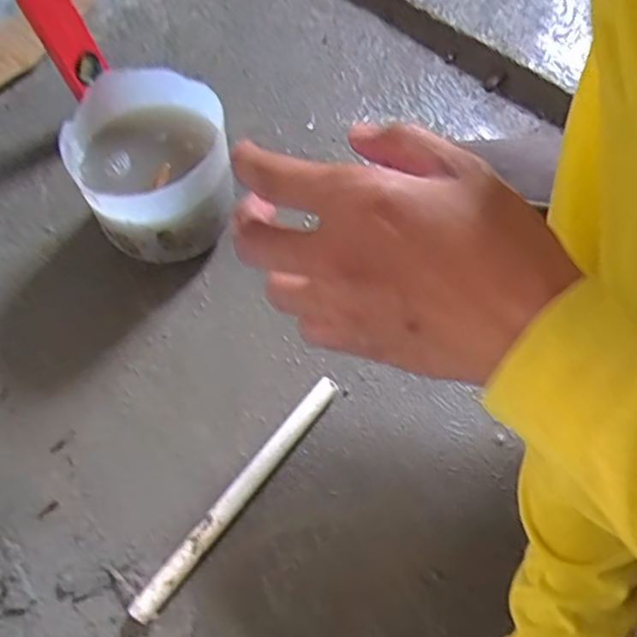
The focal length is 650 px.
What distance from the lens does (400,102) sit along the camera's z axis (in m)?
0.84

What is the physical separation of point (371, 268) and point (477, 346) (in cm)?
4.9

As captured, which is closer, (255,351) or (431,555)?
(431,555)

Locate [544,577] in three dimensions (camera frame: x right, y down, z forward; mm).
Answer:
(138, 158, 397)

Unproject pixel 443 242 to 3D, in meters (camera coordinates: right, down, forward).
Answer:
(0.045, -0.027, 0.234)

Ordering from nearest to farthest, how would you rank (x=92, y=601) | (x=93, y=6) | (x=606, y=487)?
(x=606, y=487) < (x=92, y=601) < (x=93, y=6)

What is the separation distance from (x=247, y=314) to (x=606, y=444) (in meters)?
0.50

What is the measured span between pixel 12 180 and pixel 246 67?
0.31m

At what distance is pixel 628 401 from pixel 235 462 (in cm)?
47.7

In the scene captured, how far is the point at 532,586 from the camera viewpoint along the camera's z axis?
403 mm

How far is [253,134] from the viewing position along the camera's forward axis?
79.4cm

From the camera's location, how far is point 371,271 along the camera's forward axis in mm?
246

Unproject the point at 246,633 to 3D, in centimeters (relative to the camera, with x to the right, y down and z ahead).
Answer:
(-6.4, 27.8, 57.6)

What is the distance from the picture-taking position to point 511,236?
0.23 m

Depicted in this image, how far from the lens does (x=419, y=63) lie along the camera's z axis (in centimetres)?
85.6

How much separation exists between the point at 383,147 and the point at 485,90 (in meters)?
0.64

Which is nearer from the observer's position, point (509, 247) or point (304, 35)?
point (509, 247)

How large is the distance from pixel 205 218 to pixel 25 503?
1.045ft

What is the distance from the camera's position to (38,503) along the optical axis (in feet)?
2.00

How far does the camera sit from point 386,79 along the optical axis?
850 mm

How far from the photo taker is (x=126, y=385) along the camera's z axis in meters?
0.65

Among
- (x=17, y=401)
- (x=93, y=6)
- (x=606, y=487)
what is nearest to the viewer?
(x=606, y=487)

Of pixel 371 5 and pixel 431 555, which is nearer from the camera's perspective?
pixel 431 555
